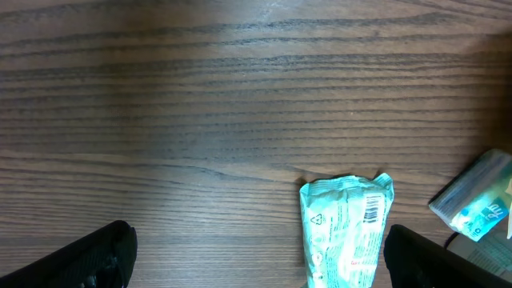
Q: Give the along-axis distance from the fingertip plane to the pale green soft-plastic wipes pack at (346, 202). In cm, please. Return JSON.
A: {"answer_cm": 8.9}
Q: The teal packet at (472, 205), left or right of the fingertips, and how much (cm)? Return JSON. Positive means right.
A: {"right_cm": 18.3}
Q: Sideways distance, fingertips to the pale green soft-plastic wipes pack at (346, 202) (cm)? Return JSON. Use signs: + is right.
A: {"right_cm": 7.0}
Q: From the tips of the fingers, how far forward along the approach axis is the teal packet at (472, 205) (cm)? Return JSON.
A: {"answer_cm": 10.3}
